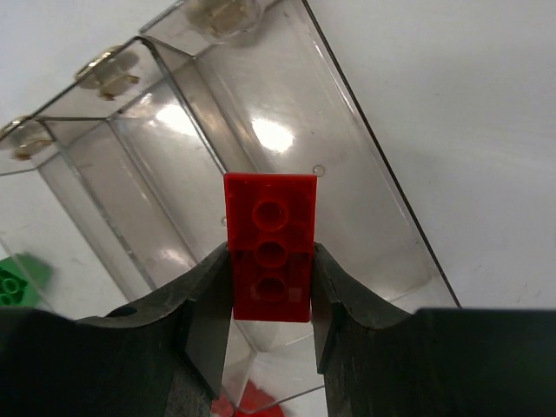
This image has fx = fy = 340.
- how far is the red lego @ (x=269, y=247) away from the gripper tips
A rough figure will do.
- Roughly 19 mm
